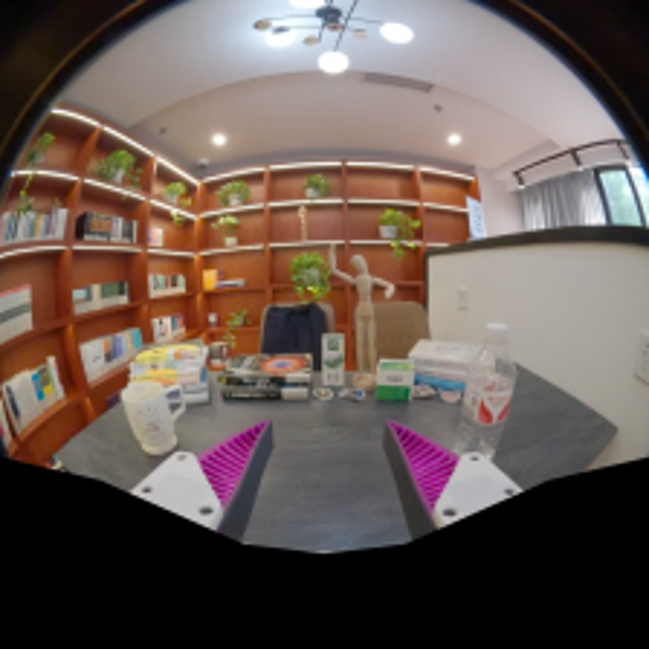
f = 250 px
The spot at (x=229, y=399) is 0cm above the tabletop.
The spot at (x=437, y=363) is 6cm above the tabletop.
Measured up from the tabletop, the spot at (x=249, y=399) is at 0cm.
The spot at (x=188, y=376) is 6cm above the tabletop.
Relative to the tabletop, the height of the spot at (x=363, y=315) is 18cm.
